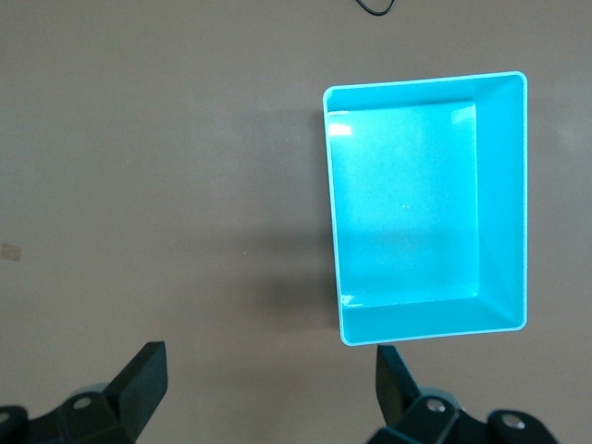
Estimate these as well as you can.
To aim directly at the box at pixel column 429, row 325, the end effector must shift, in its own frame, down.
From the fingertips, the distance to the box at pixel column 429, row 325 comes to 38.6 cm.
